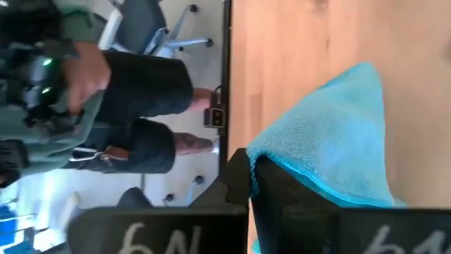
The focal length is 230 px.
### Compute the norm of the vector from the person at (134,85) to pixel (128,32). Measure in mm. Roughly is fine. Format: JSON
{"estimate_mm": 1044}

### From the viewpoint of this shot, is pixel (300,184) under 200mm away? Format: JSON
{"estimate": true}

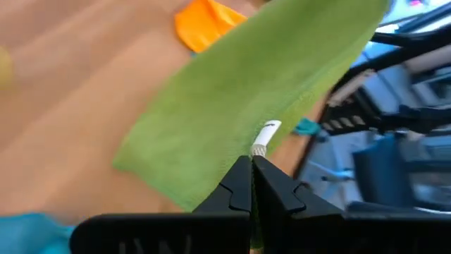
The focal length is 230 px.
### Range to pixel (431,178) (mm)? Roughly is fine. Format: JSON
{"estimate_mm": 1372}

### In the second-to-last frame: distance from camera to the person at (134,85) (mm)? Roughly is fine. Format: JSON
{"estimate_mm": 752}

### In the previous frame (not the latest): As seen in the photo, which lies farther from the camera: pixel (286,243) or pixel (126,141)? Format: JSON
{"estimate": "pixel (126,141)"}

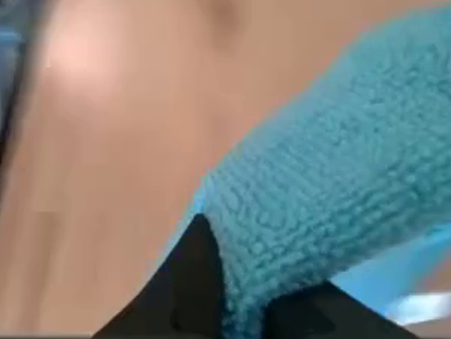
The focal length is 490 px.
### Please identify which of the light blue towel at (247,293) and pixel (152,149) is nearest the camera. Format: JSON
{"estimate": "light blue towel at (247,293)"}

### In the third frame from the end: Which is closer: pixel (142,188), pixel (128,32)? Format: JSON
{"estimate": "pixel (128,32)"}

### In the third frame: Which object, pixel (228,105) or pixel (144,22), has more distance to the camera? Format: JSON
{"estimate": "pixel (144,22)"}

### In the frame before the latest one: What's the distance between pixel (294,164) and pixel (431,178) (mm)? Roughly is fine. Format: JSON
{"estimate_mm": 1335}

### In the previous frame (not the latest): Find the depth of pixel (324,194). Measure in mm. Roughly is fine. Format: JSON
{"estimate_mm": 1674}

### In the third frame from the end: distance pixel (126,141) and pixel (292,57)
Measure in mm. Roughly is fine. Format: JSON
{"estimate_mm": 624}

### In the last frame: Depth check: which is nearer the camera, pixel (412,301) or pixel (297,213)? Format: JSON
{"estimate": "pixel (297,213)"}

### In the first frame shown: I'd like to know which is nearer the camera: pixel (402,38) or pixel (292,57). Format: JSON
{"estimate": "pixel (402,38)"}

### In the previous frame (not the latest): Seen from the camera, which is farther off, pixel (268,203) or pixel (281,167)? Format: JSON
{"estimate": "pixel (281,167)"}

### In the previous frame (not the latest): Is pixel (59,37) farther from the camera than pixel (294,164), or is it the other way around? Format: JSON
{"estimate": "pixel (294,164)"}

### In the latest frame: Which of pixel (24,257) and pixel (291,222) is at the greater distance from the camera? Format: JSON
{"estimate": "pixel (24,257)"}

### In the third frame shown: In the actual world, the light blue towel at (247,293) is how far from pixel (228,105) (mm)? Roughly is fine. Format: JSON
{"estimate_mm": 293}

